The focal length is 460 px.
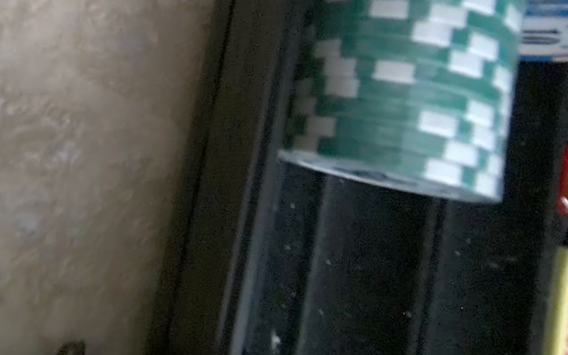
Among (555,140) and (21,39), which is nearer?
(21,39)

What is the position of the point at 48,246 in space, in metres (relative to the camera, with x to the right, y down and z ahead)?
(-0.047, 0.014, 0.088)

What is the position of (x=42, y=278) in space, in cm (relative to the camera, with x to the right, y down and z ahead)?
(-4.8, 2.0, 8.8)

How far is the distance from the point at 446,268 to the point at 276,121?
0.076 metres

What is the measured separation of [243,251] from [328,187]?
1.51 inches

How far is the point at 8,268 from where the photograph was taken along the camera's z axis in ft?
0.275

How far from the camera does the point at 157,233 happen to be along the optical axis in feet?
0.337

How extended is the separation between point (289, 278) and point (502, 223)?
6.3cm

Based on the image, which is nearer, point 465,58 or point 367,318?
point 465,58

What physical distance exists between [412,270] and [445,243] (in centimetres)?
1.3

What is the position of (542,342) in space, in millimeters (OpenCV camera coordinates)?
(62, 38, 150)

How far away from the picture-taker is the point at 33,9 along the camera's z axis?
0.080 metres

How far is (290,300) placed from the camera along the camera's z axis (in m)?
0.118

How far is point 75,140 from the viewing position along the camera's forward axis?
8.9 cm

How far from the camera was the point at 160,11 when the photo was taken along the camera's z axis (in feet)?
0.317

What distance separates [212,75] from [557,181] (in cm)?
9.8

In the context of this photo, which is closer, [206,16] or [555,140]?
[206,16]

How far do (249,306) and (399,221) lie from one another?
57 millimetres

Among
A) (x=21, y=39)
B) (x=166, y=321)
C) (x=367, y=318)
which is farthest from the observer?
(x=367, y=318)

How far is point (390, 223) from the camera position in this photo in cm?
13.0

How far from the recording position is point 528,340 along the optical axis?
0.148m

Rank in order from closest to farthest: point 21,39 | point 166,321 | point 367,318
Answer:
point 21,39 → point 166,321 → point 367,318

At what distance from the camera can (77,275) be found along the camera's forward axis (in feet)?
0.304
